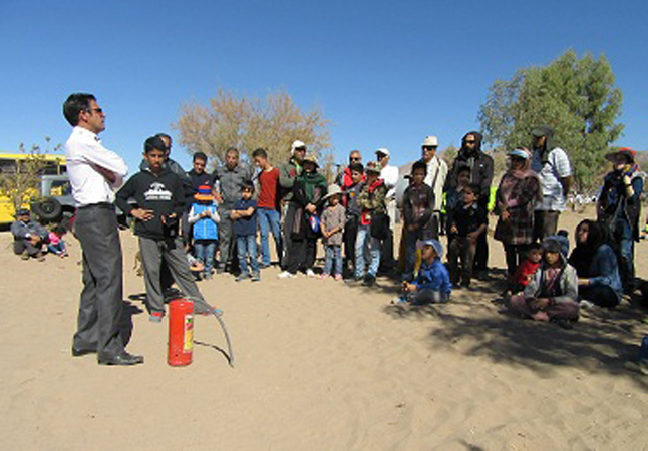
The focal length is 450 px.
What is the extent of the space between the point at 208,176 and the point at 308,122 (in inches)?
865

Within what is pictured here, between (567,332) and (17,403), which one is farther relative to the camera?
(567,332)

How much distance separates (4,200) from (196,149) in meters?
15.8

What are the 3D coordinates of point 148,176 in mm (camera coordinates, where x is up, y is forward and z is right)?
(572, 5289, -2056)

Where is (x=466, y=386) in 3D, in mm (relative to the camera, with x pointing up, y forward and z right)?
(-1266, 3539, 1124)

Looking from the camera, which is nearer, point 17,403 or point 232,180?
point 17,403

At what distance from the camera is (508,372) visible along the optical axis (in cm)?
373

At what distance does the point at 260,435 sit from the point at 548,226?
5108mm

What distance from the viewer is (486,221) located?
6809mm

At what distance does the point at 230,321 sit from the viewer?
5.35 m

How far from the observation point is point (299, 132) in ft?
95.1

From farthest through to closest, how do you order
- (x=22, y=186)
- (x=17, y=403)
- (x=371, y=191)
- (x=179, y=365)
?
(x=22, y=186) → (x=371, y=191) → (x=179, y=365) → (x=17, y=403)

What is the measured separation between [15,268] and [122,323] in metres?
5.04

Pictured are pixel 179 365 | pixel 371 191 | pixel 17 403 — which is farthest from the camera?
pixel 371 191

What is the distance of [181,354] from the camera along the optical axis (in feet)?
13.0

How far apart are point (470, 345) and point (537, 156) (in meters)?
3.44

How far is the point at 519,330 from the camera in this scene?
4766 millimetres

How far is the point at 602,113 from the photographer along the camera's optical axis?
34.5 m

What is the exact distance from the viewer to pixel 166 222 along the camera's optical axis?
5059mm

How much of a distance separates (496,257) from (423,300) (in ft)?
15.1

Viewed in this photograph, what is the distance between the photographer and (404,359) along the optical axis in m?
4.18

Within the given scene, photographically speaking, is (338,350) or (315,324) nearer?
(338,350)

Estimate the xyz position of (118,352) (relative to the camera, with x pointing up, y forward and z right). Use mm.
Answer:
(-1111, 3941, -1796)
